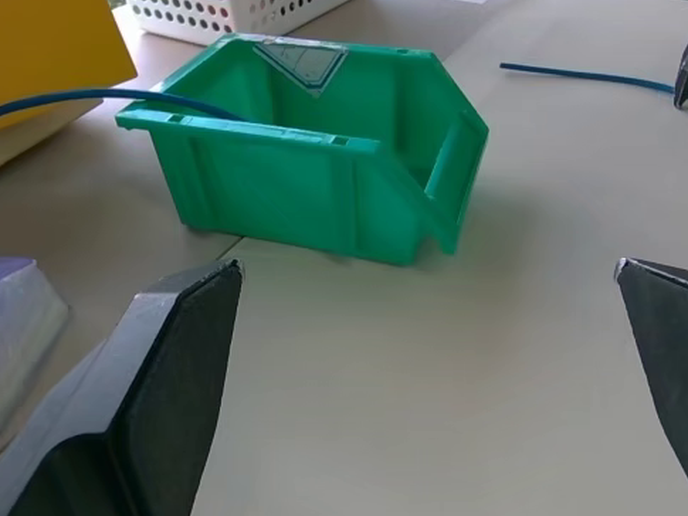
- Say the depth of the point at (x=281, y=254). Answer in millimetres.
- Around 318 mm.
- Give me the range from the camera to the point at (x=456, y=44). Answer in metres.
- Approximately 0.531 m.
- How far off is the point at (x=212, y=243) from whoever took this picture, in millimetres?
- Approximately 327 mm.
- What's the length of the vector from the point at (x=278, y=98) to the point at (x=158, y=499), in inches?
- I'd say 12.9 in.
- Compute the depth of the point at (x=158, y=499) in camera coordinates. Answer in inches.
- Its depth is about 2.7 in.
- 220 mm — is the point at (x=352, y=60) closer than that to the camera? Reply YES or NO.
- NO
